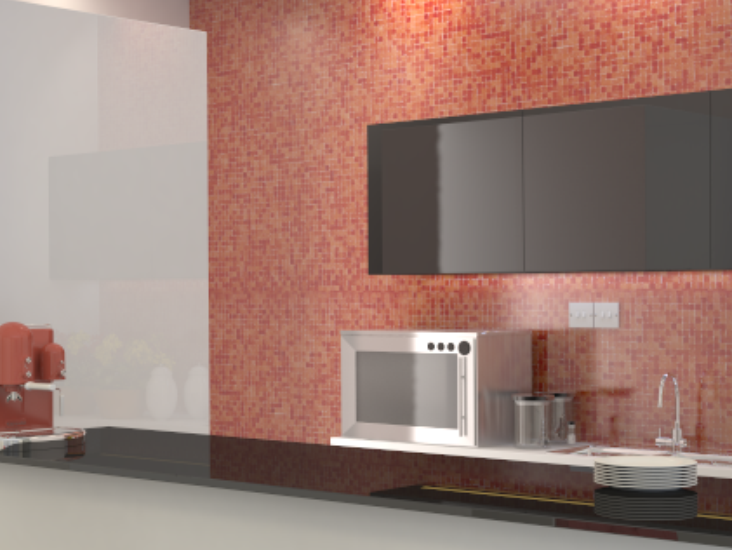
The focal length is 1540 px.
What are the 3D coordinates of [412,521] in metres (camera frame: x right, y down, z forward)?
(0.10, 0.51, 3.17)

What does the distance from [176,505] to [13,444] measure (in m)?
0.59

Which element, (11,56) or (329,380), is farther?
(329,380)

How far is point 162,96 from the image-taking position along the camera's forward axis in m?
5.12

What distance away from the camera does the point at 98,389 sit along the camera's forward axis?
4.89m

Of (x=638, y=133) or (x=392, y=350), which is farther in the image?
(x=392, y=350)

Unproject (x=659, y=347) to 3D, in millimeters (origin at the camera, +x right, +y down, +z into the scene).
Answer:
(1177, 291, 6298)

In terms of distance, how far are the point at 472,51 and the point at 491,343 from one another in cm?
137

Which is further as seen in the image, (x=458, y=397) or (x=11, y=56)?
(x=458, y=397)

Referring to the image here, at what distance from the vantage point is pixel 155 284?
5.09 metres

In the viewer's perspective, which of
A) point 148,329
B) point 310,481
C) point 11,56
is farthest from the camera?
point 148,329

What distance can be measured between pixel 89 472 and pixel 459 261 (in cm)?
307

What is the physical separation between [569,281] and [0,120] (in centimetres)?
281

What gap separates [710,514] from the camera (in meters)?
2.87

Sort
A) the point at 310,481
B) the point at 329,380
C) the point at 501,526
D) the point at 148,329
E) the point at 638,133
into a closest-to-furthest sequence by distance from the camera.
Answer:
the point at 501,526
the point at 310,481
the point at 148,329
the point at 638,133
the point at 329,380

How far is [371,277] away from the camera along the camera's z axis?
7230 mm

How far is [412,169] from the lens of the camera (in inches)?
261

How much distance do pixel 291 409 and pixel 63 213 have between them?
2946 mm

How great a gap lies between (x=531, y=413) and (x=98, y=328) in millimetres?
2046

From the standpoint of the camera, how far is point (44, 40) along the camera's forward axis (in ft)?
15.5

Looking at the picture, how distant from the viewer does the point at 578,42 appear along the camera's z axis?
21.4ft

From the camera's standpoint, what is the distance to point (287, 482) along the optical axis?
332 cm

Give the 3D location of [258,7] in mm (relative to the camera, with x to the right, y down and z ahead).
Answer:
(-541, -1333, 7687)
